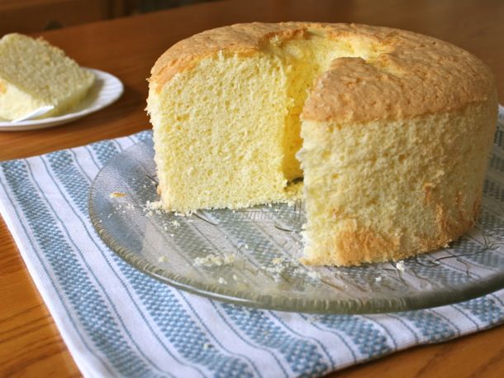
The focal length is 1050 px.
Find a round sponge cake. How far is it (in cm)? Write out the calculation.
Position in the image: (328, 131)
Edges: (149, 104), (487, 159)
Size in pixels = √((487 - 149)² + (159 - 104)²) = 342 px
Actual size ≈ 21.0 cm
Distance = focal length × actual size / size in pixels = 1050 × 21.0 / 342 = 64.5 cm
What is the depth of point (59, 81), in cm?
89.1
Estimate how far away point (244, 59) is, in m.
0.699
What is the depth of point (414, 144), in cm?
61.0
